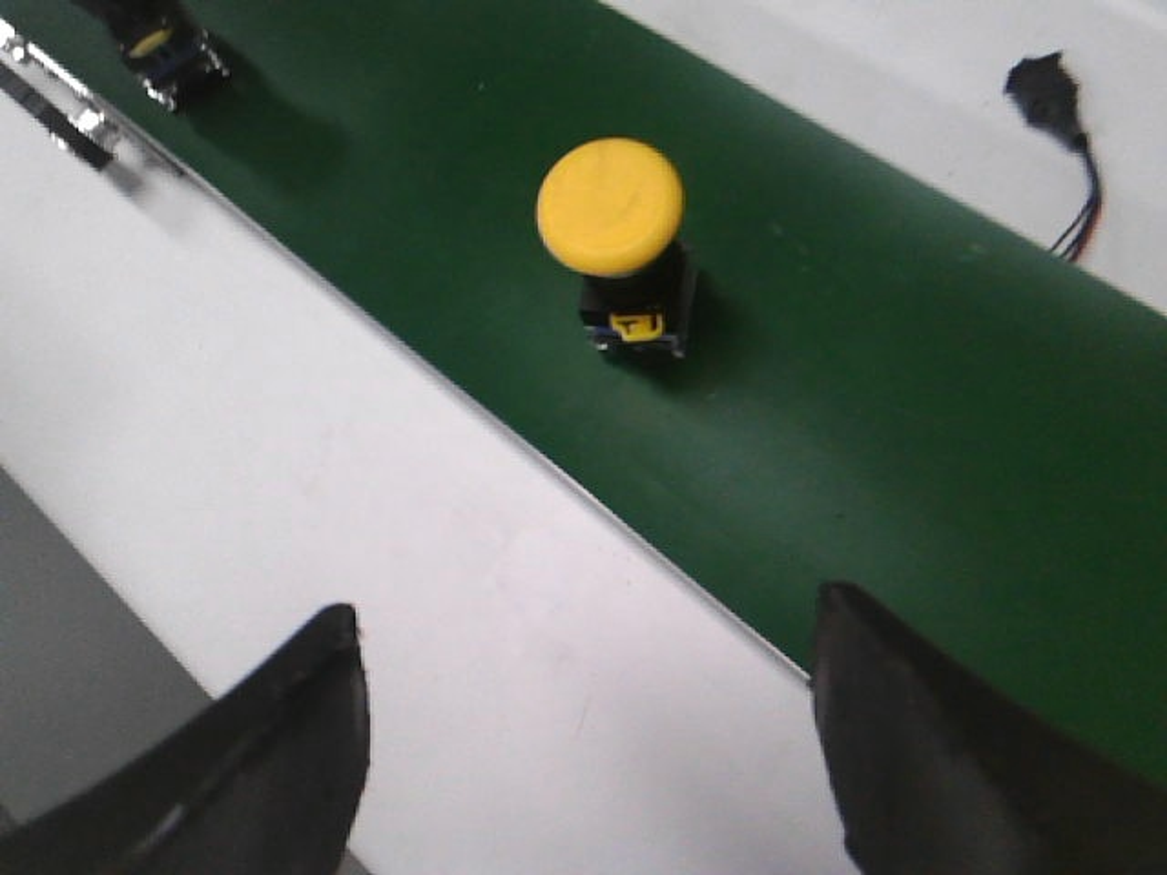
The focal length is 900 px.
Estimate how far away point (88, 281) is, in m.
0.433
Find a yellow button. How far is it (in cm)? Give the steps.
Pixel: (609, 208)
Opposite edges: (537, 207), (682, 207)
Apparent span = 682 − 537 = 145 px
Real span ≈ 3.6 cm
Distance from the camera = focal length × real span / apparent span = 900 × 3.6 / 145 = 22.3 cm
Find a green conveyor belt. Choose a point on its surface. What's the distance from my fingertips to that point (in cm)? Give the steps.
Where the fingertips would meet: pixel (601, 663), depth ≈ 11.7 cm
Green conveyor belt: pixel (914, 409), depth ≈ 26.9 cm
Forward = object depth − fingertip depth = 26.9 − 11.7 = 15.2 cm
Right of the fingertips ≈ 9.7 cm
Down from the fingertips ≈ -3.4 cm
Straight-line distance = √(forward² + right² + down²) = √(15.2² + 9.7² + (-3.4)²) = 18.3 cm
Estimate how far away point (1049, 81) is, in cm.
34.8
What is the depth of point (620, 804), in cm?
32.1
